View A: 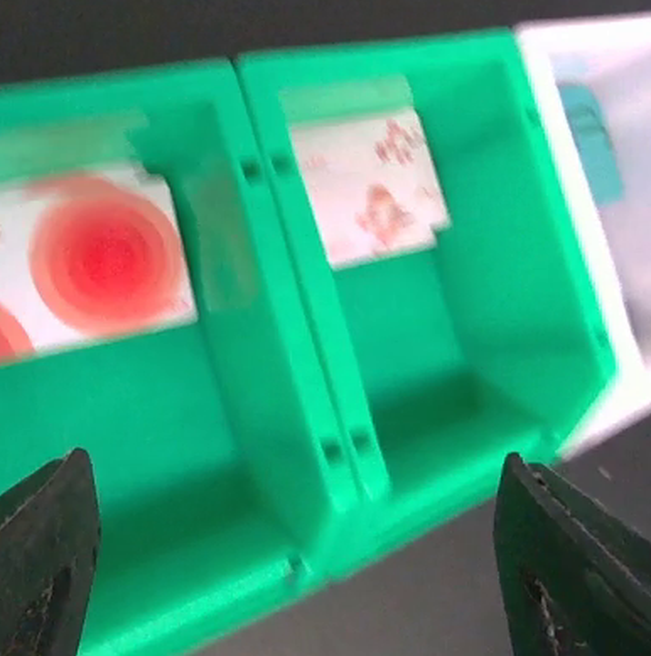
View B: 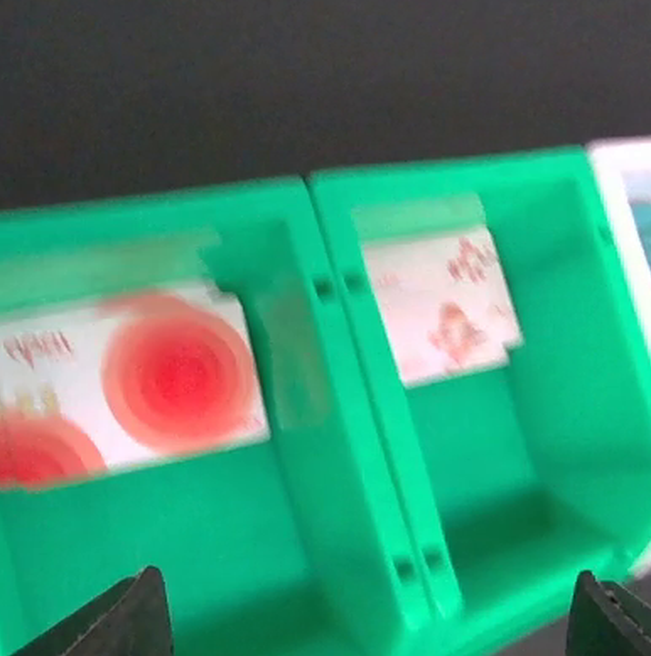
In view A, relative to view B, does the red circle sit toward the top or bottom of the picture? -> top
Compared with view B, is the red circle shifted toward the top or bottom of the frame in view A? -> top
